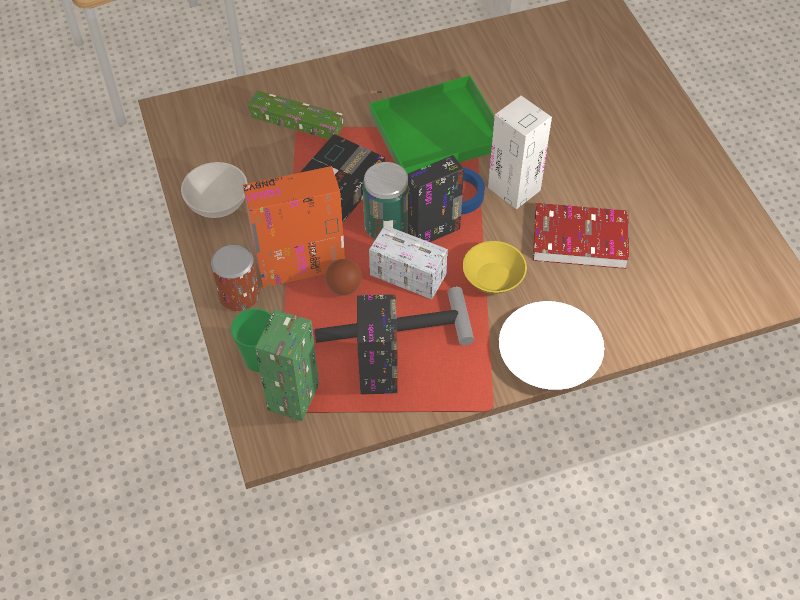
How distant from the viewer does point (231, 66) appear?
11.112 feet

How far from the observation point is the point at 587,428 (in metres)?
2.674

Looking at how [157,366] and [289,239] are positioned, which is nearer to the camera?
[289,239]

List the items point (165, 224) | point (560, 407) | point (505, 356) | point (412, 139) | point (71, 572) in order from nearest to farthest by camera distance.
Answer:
point (505, 356)
point (412, 139)
point (71, 572)
point (560, 407)
point (165, 224)

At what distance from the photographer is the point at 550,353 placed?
6.458 feet

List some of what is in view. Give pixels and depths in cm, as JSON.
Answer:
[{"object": "can", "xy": [235, 277], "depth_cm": 193.9}]

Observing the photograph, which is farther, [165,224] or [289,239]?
[165,224]

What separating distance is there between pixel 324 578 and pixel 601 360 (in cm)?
89.5

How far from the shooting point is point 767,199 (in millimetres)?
3081

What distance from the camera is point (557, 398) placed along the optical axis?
272.1 cm

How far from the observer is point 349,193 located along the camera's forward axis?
6.977ft

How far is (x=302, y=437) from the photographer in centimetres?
187.9

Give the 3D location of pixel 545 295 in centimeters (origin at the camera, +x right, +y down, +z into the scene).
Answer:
(26.7, -0.8, 204.5)

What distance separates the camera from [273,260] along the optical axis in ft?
6.546

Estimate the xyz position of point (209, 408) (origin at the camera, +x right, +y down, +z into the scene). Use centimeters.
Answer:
(-46.2, 26.3, 270.8)

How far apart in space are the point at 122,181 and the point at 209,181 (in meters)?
1.030

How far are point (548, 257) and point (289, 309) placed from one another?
49.0 cm

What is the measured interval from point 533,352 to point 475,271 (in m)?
0.198
